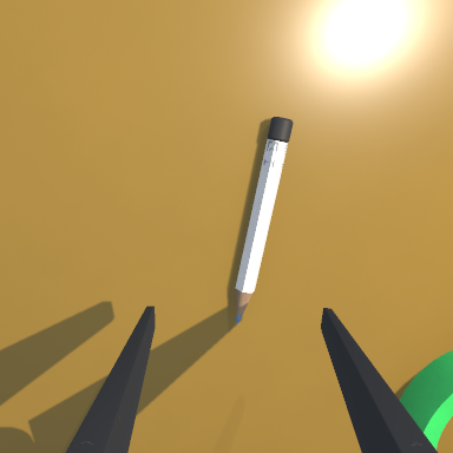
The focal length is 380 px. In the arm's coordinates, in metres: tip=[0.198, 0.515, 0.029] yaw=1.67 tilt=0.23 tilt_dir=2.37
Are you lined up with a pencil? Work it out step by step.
Pencil: pixel (262, 210)
Going straight down, the gripper lands at: (222, 281)
Gap right in the picture ≈ 0.017 m
Gap up in the picture ≈ 0.040 m
Picture right, in the arm's axes = (cos(yaw), sin(yaw)) = (cos(1.67), sin(1.67)) = (-0.099, 0.995)
Picture up, in the arm's axes = (-sin(yaw), cos(yaw)) = (-0.995, -0.099)
Move = gap right · picture right + gap up · picture up = 0.017 · (-0.099, 0.995) + 0.040 · (-0.995, -0.099) = (-0.041, 0.013) m
Goal = tip + move = (0.198, 0.515) + (-0.041, 0.013) = (0.157, 0.528) m
Length of the move = √((-0.041)² + 0.013²) = 0.043 m
Lined up (within 0.02 m)? 0.043 ≥ 0.02, so no
